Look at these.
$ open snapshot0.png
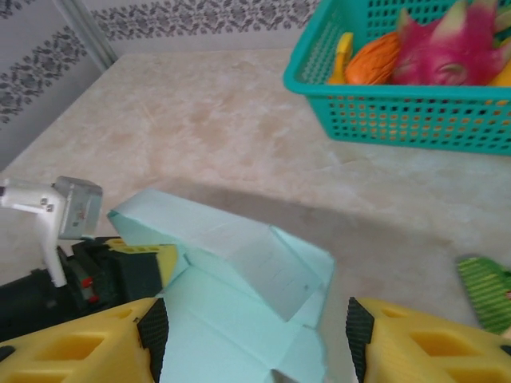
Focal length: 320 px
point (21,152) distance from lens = 25.5 inches
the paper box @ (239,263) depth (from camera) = 6.9 inches
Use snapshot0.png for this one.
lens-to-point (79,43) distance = 28.4 inches
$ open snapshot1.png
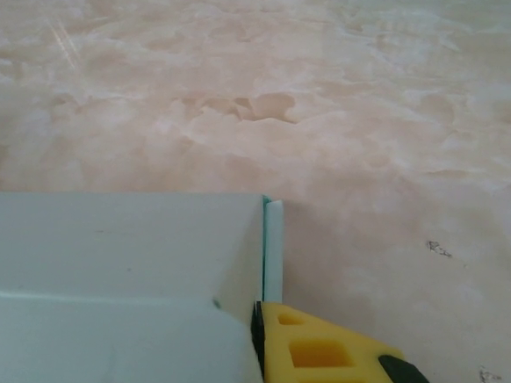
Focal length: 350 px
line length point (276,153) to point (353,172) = 1.8 inches
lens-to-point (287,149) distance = 8.0 inches
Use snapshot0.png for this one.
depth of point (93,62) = 29.9 inches
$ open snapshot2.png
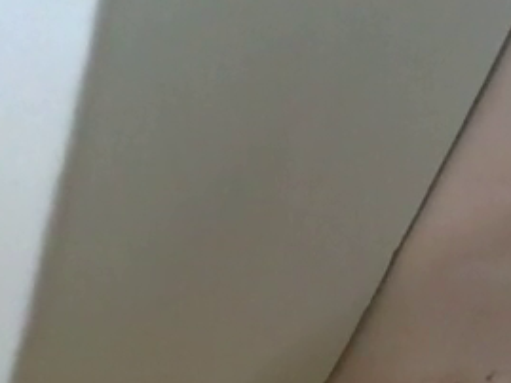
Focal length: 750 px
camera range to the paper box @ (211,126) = 2.2 inches
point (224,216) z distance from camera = 2.4 inches
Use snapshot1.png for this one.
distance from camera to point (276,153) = 8.0 inches
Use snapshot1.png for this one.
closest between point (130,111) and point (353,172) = point (353,172)
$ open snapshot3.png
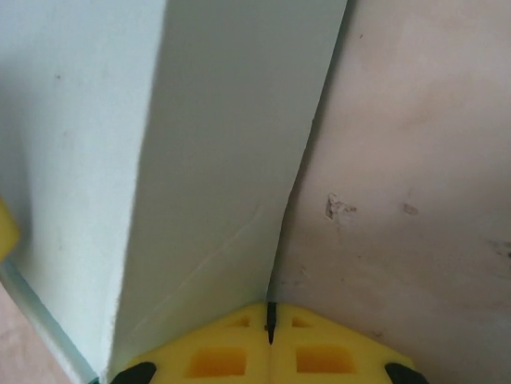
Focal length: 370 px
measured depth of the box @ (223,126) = 2.5 inches
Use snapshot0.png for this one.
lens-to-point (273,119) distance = 18.3 inches
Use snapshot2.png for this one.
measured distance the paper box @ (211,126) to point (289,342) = 1.1 inches
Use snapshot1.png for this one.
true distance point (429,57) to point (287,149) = 5.1 inches
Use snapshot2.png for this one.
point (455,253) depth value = 2.9 inches
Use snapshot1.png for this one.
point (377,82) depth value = 9.1 inches
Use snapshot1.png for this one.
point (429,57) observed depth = 9.5 inches
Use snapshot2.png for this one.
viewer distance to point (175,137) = 2.2 inches
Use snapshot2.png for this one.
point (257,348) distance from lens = 2.8 inches
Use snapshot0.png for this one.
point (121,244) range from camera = 11.0 inches
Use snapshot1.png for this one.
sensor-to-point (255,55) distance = 10.1 inches
